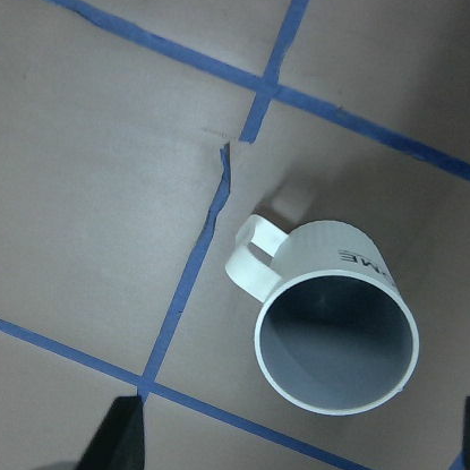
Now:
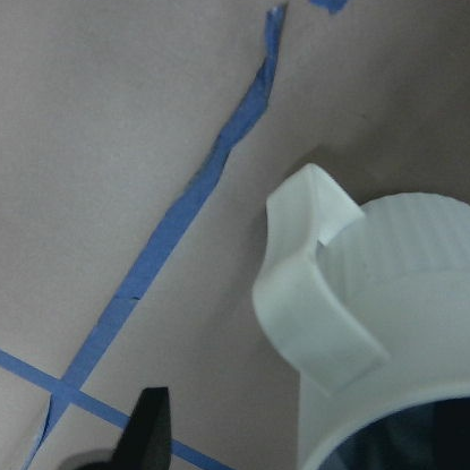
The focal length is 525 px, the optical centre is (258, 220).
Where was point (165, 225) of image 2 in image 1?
[189, 264]
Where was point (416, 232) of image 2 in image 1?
[308, 237]
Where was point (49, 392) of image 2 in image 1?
[135, 386]
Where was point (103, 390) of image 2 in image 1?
[168, 378]
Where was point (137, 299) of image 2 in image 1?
[181, 312]
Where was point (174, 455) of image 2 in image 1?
[223, 422]
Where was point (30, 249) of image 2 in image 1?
[118, 293]
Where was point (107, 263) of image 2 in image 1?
[161, 293]
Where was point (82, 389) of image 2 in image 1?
[155, 379]
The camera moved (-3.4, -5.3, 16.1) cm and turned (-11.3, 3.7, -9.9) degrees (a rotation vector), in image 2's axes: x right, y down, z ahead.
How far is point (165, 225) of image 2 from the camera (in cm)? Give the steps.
Same point in image 1: (189, 264)
Lens distortion: small
Corrected for the turn = (189, 264) rotated by (11.3, -3.7, 9.9) degrees = (156, 145)
Disparity in y = 145 - 225 = -80 px
Pixels from centre = 145 - 220 = -75 px
Depth = (focal length * move down - pixels from centre * move ahead) / disparity = (525 * (-5.3) - (-75) * 16.1) / (-80) = (-2782.5 - (-1207.5)) / (-80) = -1575 / (-80) = 19.7 cm
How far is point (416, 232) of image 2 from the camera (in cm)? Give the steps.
Same point in image 1: (308, 237)
Lens distortion: small
Corrected for the turn = (308, 237) rotated by (11.3, -3.7, 9.9) degrees = (280, 139)
Disparity in x = 280 - 416 = -136 px
Pixels from centre = 280 - 258 = 22 px
Depth = (focal length * move right - pixels from centre * move ahead) / disparity = (525 * (-3.4) - 22 * 16.1) / (-136) = (-1785 - 354.2) / (-136) = -2139.2 / (-136) = 15.7 cm
